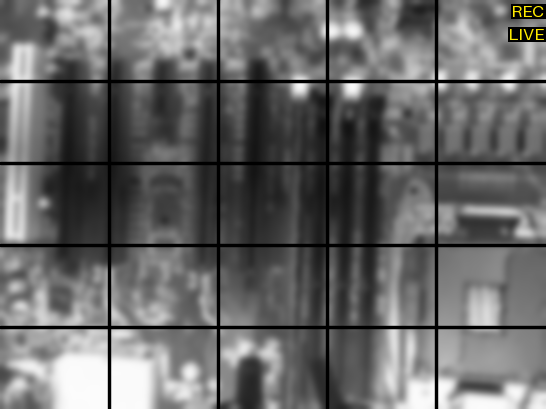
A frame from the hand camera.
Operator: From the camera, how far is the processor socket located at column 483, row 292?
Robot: 20.8 cm
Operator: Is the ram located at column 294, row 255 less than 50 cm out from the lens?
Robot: Yes
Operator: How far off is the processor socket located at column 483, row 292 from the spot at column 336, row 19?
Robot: 13.0 cm
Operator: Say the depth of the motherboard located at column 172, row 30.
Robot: 21.6 cm
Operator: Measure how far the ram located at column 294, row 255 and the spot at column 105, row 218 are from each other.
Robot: 8.2 cm
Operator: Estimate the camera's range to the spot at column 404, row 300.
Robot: 21.1 cm
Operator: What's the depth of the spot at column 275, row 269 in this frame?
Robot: 21.5 cm
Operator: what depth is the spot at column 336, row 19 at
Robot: 21.1 cm
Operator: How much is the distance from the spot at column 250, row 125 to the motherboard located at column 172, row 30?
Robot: 5.8 cm
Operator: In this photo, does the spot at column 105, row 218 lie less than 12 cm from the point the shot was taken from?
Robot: No
